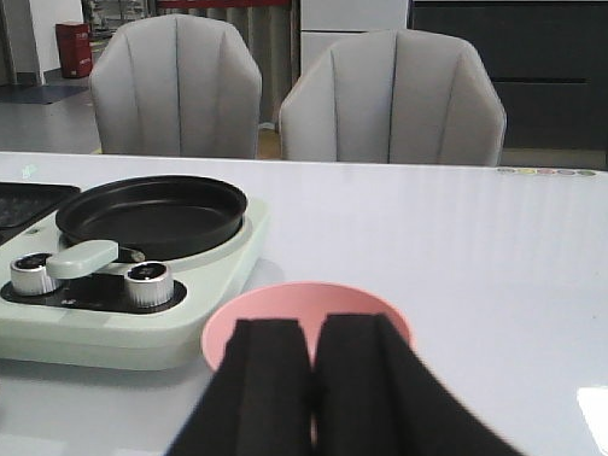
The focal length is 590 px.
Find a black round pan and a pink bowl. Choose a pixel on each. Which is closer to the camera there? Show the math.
Black round pan: at (165, 217), depth ≈ 56.2 cm
Pink bowl: at (303, 302), depth ≈ 42.8 cm
Compare the depths: 42.8 < 56.2
Closer to the camera: pink bowl
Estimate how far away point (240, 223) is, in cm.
52.9
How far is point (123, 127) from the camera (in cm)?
174.0
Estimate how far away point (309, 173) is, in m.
0.873
